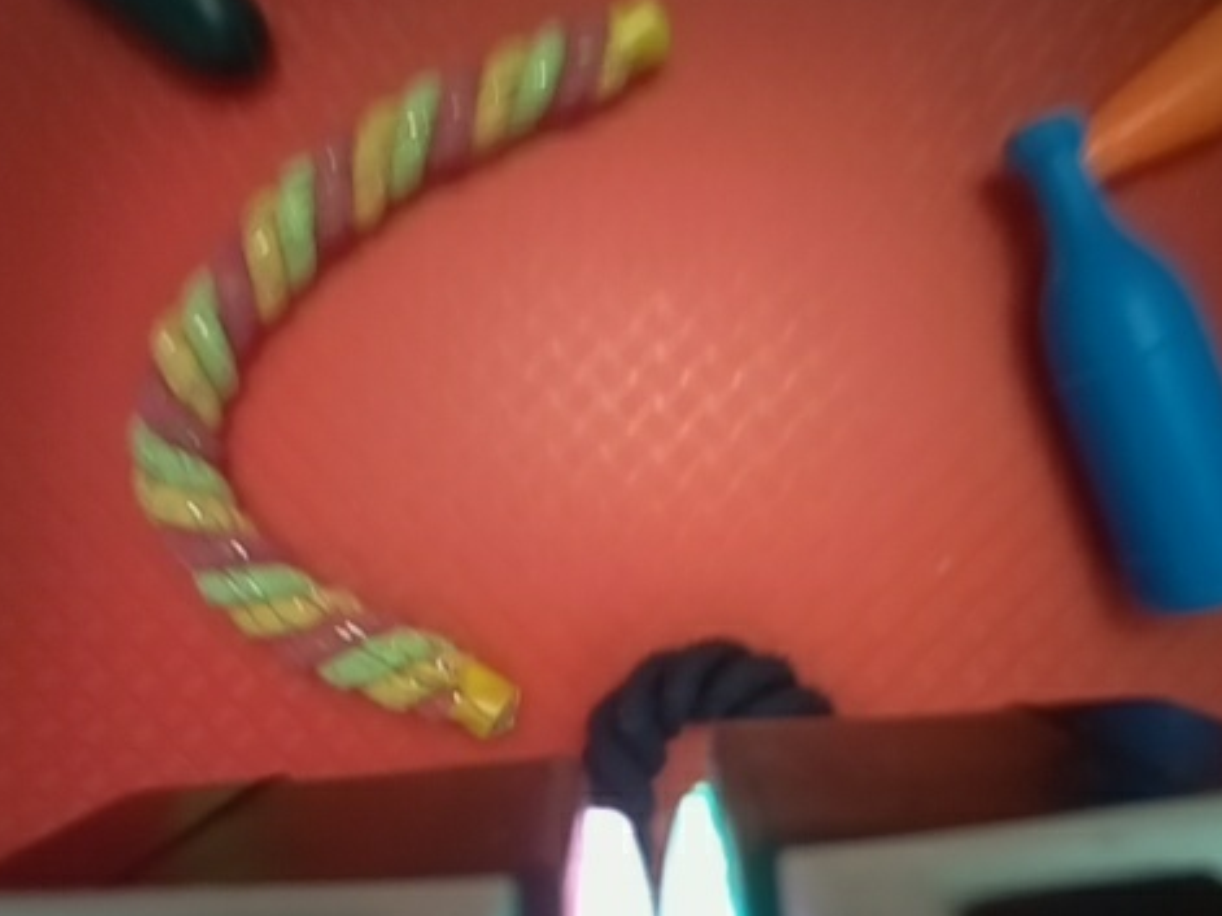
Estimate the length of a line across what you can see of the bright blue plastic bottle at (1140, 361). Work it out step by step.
True span: about 3.0 cm
Edges: (1057, 394), (1207, 336)
Span in pixels = sqrt((1207 - 1057)^2 + (394 - 336)^2) = 161 px
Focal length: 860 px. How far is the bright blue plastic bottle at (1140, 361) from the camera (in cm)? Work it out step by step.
Distance = focal length * true span / span in pixels = 860 * 3.0 / 161 = 16.0 cm
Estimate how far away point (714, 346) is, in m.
0.18
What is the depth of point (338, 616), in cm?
16.7
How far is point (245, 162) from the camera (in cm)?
17.7
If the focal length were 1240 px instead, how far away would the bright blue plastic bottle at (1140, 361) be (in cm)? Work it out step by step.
Distance = focal length * true span / span in pixels = 1240 * 3.0 / 161 = 23.1 cm
